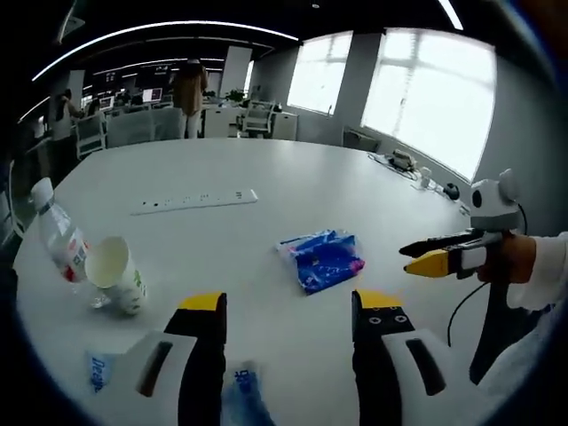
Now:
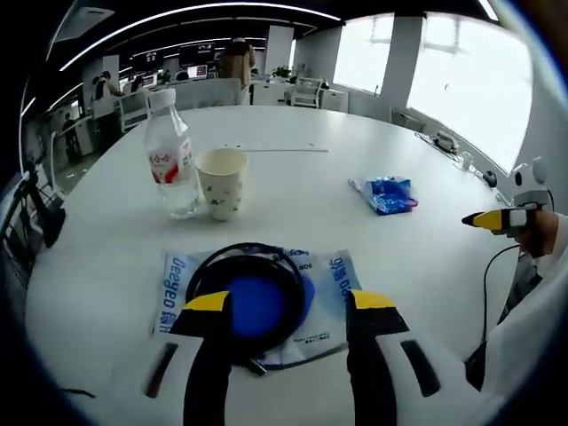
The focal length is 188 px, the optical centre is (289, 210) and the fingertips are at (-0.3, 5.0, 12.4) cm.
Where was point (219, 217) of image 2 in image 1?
[127, 311]
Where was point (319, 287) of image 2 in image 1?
[226, 397]
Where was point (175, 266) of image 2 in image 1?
[95, 366]
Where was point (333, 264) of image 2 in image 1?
[239, 376]
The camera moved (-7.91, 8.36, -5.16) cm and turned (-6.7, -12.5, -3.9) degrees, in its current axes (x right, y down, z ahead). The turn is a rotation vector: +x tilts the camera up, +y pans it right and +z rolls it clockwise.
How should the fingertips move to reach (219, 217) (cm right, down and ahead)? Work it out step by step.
Match in image 1: (127, 311)
Lens distortion: too large to triangulate
Depth by eye ≈ 24.3 cm
Right of the camera ≈ -9.5 cm
Down from the camera ≈ 1.0 cm
Offset = (right, down, depth) - fingertips = (-9.5, 1.0, 24.3) - (-0.3, 5.0, 12.4) = (-9.2, -4.0, 11.9) cm
If I closed now, would that point be between the fingertips? no
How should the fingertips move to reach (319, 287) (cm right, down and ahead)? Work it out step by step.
Match in image 1: (226, 397)
Lens distortion: too large to triangulate
Depth by eye ≈ 18.6 cm
Right of the camera ≈ 3.1 cm
Down from the camera ≈ 8.1 cm
Offset = (right, down, depth) - fingertips = (3.1, 8.1, 18.6) - (-0.3, 5.0, 12.4) = (3.4, 3.1, 6.2) cm
If I closed now, would that point be between the fingertips? no
